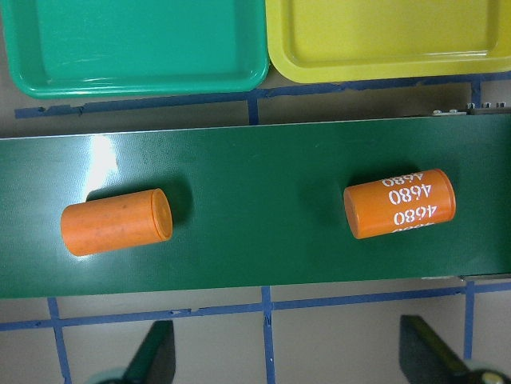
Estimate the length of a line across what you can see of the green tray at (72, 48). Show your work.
Physical size ≈ 25.0 cm
Opposite edges: (6, 48), (266, 48)
Size in the image = 266 - 6 = 260 px
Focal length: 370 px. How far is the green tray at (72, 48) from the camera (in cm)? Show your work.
Depth = focal length · physical size / size in the image = 370 · 25.0 / 260 = 35.6 cm
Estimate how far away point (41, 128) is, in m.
0.390
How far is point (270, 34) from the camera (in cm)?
35.0
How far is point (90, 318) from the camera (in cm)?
43.0
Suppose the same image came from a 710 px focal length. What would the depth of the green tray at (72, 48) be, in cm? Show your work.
Depth = focal length · physical size / size in the image = 710 · 25.0 / 260 = 68.3 cm
